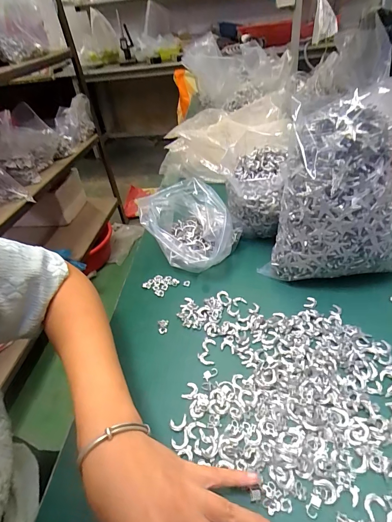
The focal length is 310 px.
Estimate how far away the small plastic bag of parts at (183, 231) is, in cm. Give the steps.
Edges: (161, 189), (216, 265)
Real size ≈ 15.4 cm
Size in pixels = √((216 - 161)² + (265 - 189)²) = 94 px
Distance from the camera = focal length · real size / size in pixels = 310 · 15.4 / 94 = 50.8 cm
